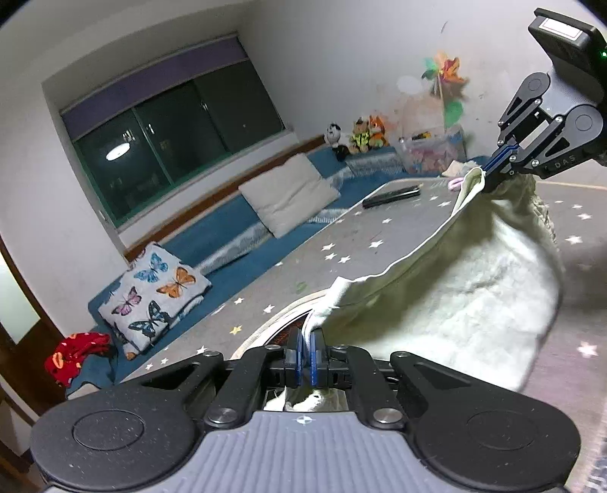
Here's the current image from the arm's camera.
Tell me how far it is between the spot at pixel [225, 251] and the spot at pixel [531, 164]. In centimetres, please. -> 188.1 centimetres
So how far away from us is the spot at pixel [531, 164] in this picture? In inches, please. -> 6.5 inches
